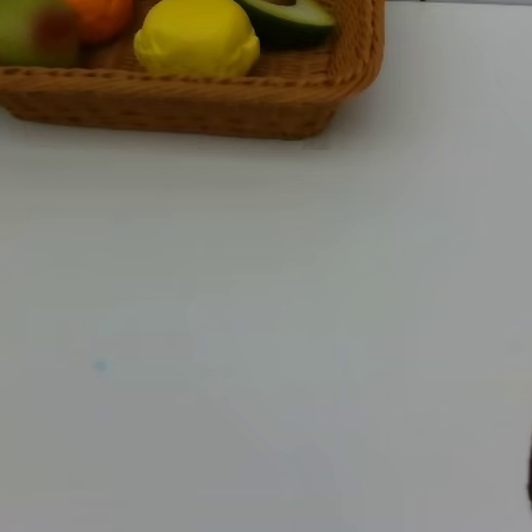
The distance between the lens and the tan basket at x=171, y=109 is 53.4 centimeters.
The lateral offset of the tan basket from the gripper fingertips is 1.9 centimeters to the left.
